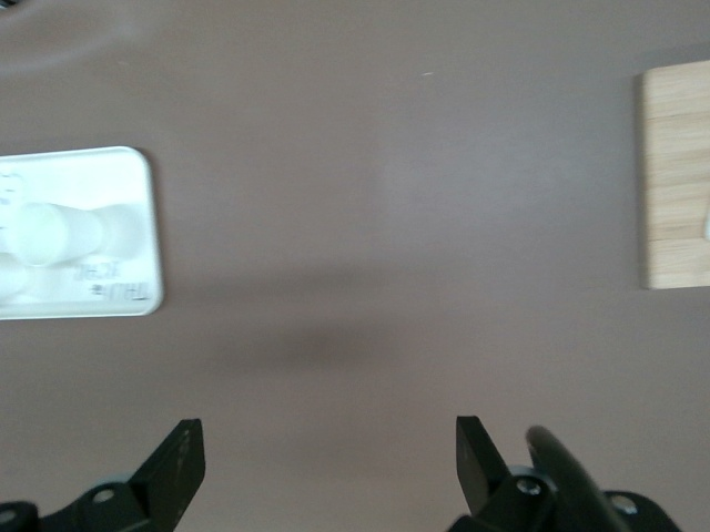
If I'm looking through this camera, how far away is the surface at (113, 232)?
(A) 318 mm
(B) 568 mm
B
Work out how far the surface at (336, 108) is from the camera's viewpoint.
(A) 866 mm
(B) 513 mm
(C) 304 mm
B
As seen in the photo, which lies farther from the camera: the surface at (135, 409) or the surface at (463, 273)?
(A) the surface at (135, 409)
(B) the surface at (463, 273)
A
